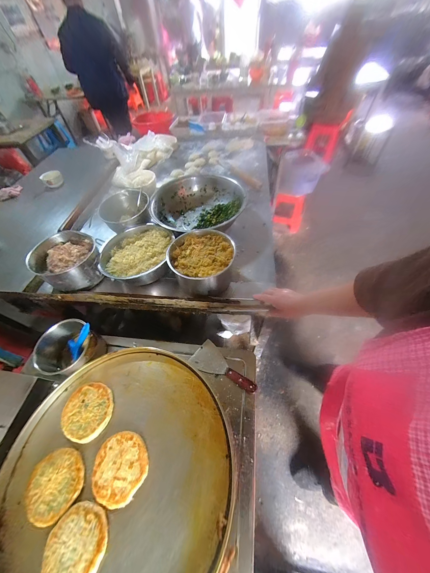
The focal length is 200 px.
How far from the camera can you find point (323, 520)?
2.832 feet

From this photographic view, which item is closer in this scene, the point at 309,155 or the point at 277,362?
the point at 277,362

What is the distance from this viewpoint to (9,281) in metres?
0.926

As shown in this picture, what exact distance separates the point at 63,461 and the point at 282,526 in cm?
97.7

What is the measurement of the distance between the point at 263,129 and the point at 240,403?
1.680m

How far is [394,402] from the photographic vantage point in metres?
0.217

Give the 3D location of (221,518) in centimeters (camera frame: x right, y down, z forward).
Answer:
(1.4, 46.3, 40.2)

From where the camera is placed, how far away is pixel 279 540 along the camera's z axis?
2.747ft

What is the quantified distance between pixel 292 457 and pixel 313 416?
221mm

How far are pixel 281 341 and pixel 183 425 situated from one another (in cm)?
98.4

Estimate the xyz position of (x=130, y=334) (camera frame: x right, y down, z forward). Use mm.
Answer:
(-594, 338, 1412)

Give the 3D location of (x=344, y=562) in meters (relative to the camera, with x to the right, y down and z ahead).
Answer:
(0.508, 1.087, 0.792)

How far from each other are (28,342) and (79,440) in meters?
1.046

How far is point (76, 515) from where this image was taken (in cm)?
41.1

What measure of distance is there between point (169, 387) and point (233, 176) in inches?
41.60

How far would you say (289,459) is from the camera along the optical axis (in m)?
0.980

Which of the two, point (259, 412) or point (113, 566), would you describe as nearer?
point (113, 566)

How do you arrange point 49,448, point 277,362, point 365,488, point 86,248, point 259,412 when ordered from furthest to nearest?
1. point 277,362
2. point 259,412
3. point 86,248
4. point 49,448
5. point 365,488

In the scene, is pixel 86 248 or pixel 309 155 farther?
pixel 309 155

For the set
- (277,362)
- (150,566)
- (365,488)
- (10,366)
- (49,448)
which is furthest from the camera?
(277,362)

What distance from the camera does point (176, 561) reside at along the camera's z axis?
0.374 m

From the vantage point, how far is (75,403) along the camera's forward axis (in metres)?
0.533

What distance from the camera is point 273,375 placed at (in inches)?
47.30
